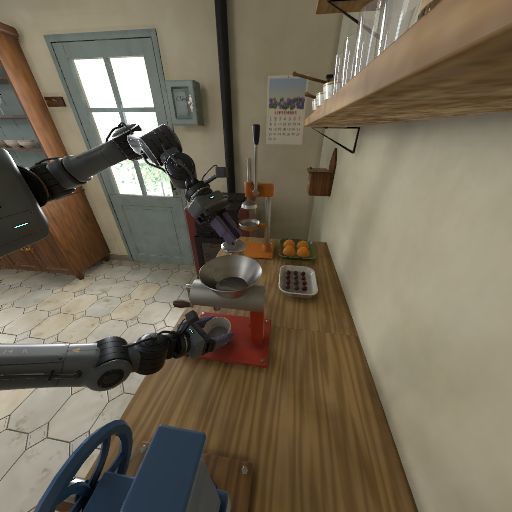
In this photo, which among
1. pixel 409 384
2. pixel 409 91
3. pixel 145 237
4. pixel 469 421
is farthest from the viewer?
pixel 145 237

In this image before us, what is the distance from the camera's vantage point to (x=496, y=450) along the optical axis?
0.797ft

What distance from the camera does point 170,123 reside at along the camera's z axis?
5.618ft

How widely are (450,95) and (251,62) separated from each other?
1.826 m

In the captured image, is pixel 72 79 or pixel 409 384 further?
pixel 72 79

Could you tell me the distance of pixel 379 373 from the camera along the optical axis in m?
0.517

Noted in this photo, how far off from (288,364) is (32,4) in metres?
2.881

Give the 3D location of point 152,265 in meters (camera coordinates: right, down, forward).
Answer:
(-1.307, 0.120, 2.521)

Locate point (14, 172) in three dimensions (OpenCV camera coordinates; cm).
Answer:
(-70.8, -24.5, 58.6)

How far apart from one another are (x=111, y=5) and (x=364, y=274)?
2.386 meters

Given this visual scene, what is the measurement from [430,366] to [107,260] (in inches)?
123.99

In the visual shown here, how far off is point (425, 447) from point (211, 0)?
231.6 cm

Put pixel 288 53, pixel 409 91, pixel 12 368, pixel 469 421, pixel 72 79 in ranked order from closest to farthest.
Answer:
pixel 409 91 < pixel 469 421 < pixel 12 368 < pixel 288 53 < pixel 72 79

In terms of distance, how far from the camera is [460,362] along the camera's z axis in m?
0.298

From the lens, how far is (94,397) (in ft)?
4.147

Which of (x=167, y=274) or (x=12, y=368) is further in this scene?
(x=167, y=274)

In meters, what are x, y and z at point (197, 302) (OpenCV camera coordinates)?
(-0.158, 0.125, 0.538)

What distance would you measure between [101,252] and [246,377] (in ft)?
8.853

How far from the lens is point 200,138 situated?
1751 millimetres

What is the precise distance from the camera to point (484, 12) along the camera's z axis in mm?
65

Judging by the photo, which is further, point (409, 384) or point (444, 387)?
point (409, 384)

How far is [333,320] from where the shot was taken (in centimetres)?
71.5

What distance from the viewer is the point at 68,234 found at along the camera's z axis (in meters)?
2.057
